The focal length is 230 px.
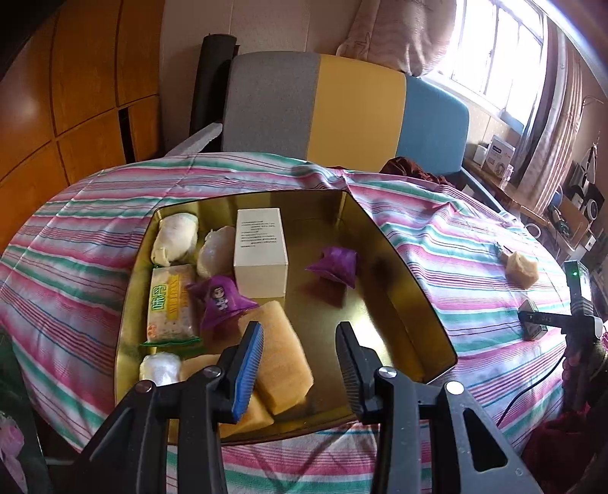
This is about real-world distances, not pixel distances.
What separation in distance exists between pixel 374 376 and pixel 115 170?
2.276 ft

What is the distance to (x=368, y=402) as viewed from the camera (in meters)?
0.066

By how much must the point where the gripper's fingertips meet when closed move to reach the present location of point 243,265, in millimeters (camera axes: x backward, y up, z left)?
(-75, 35, 50)

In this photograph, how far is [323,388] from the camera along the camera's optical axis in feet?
0.609

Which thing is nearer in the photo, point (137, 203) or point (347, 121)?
point (137, 203)

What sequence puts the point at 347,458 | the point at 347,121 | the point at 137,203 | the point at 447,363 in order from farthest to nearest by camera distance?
1. the point at 347,121
2. the point at 137,203
3. the point at 447,363
4. the point at 347,458

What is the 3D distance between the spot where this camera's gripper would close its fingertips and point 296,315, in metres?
0.107

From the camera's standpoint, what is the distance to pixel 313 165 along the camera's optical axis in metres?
0.465

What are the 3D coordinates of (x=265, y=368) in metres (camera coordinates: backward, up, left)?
(-0.138, -0.066, 0.021)

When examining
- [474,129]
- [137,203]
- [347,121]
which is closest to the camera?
[137,203]

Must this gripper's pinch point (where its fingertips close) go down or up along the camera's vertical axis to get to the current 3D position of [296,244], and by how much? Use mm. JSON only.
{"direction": "up", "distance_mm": 62}

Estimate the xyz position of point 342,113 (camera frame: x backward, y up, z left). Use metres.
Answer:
(-0.782, 0.609, -0.174)

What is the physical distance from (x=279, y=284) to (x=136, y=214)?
0.302 m

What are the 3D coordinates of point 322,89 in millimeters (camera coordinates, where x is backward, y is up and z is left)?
(-734, 699, -95)

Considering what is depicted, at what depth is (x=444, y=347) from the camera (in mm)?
172

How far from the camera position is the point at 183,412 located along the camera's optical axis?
0.175ft

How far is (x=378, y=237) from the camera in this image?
10.50 inches

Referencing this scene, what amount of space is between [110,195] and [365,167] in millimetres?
919

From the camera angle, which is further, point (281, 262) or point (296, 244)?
point (296, 244)

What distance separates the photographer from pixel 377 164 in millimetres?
896

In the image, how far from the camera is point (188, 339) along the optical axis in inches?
7.27

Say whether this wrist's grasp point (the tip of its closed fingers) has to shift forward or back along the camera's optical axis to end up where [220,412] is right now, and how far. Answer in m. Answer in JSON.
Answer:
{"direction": "back", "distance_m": 0.069}

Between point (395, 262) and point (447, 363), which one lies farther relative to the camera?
point (395, 262)

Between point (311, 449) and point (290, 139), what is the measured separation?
3.190ft

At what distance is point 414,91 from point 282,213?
0.922m

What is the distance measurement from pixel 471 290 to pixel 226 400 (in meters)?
0.370

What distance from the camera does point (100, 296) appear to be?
21.4 centimetres
